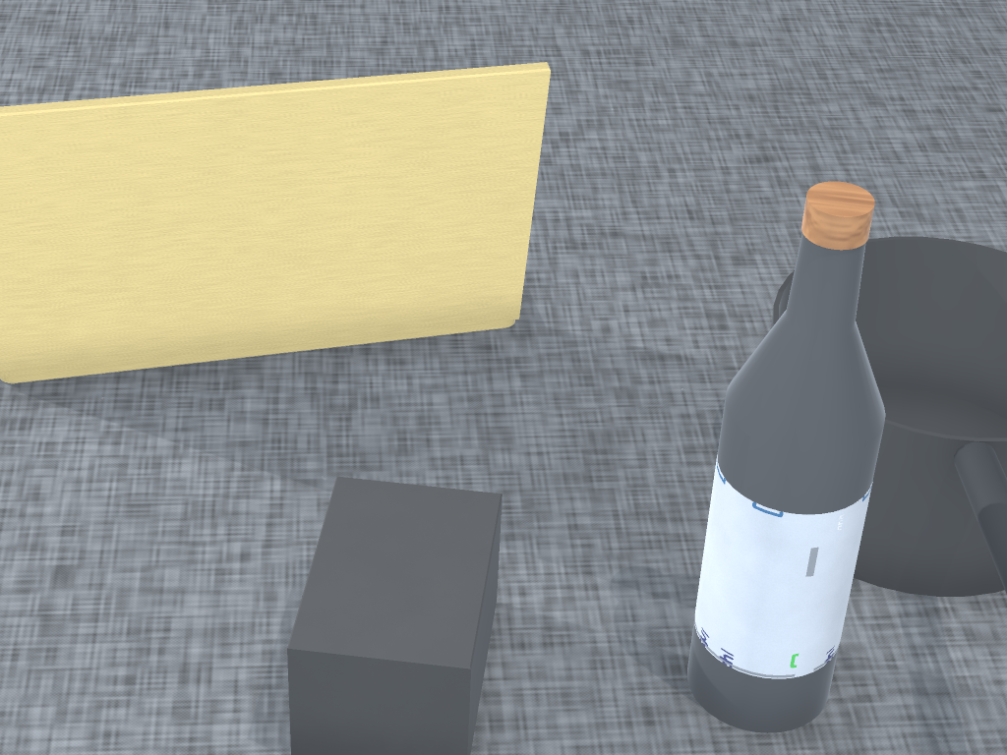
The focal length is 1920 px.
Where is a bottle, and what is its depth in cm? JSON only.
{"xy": [791, 489], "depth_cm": 89.7}
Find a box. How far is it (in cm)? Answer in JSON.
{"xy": [394, 621], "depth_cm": 93.8}
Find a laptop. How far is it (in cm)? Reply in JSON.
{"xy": [265, 218], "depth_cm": 115.2}
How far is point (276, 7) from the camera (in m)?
1.639
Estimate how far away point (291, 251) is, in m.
1.177
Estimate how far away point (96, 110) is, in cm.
106.4
